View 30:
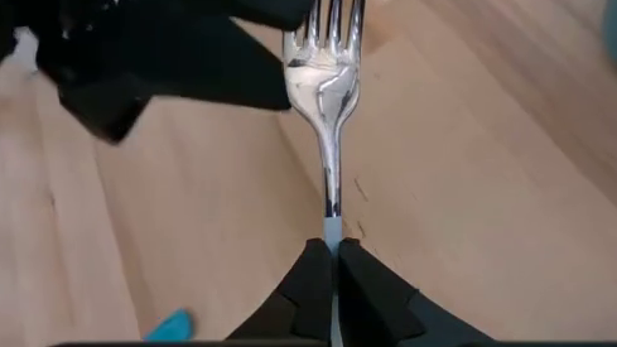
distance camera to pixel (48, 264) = 29 centimeters
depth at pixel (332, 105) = 10 centimeters
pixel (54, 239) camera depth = 30 centimeters
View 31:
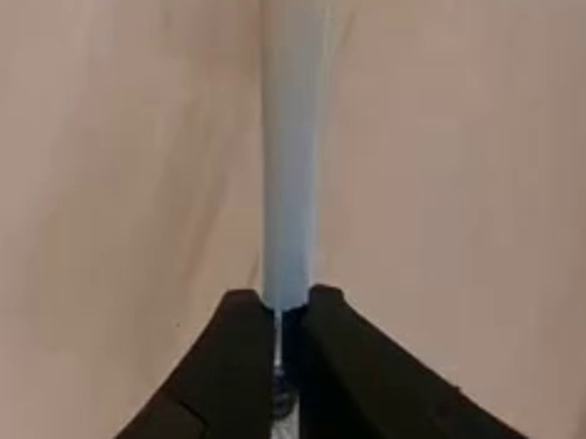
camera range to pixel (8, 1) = 19 centimeters
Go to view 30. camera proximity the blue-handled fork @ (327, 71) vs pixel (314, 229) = the blue-handled fork @ (327, 71)
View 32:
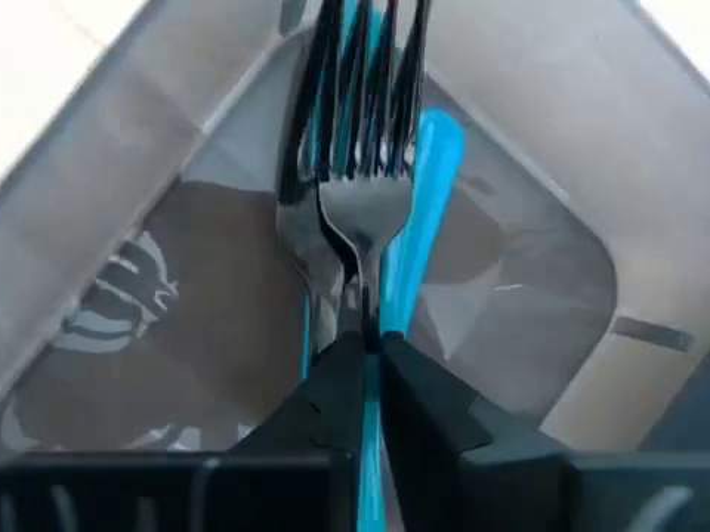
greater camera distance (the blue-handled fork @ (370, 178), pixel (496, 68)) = pixel (496, 68)
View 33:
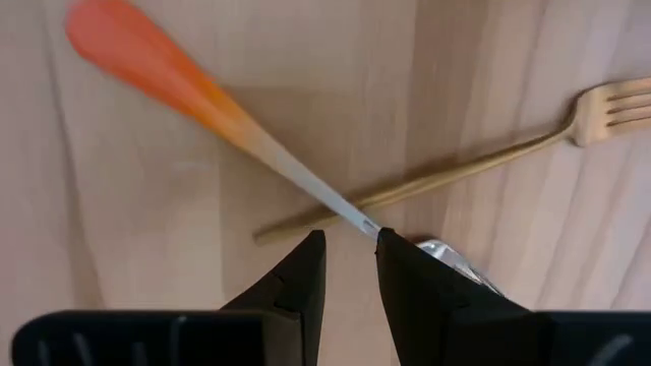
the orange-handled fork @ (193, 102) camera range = 10 centimeters
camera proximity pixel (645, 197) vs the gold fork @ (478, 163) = the gold fork @ (478, 163)
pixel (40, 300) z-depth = 12 centimeters
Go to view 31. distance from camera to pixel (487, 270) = 22 centimeters
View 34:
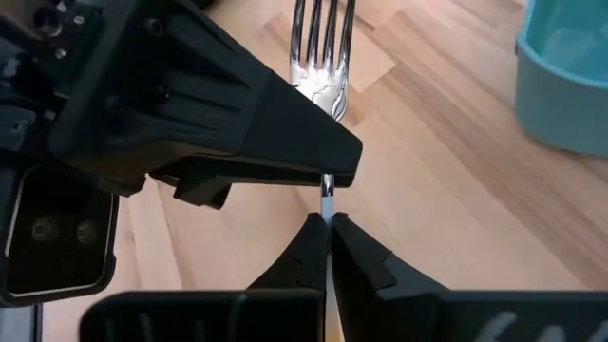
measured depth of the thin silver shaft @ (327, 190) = 10 centimeters
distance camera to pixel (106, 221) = 13 centimeters
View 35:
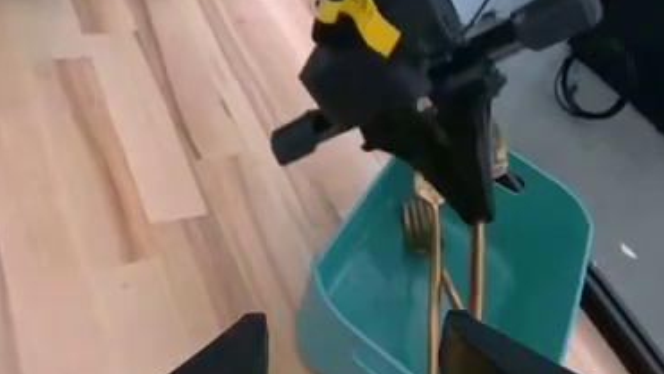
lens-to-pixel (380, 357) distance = 28 centimeters
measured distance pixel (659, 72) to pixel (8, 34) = 231 centimeters
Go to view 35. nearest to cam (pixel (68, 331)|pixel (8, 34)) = pixel (68, 331)
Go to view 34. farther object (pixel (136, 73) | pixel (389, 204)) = pixel (389, 204)
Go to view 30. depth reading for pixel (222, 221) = 25 centimeters
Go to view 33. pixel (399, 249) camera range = 9 centimeters
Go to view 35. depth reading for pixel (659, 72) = 223 centimeters
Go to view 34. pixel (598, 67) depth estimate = 20 centimeters
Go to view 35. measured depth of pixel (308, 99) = 52 centimeters
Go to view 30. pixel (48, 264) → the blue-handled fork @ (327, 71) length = 28 centimeters
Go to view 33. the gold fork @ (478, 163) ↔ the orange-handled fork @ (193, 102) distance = 11 centimeters
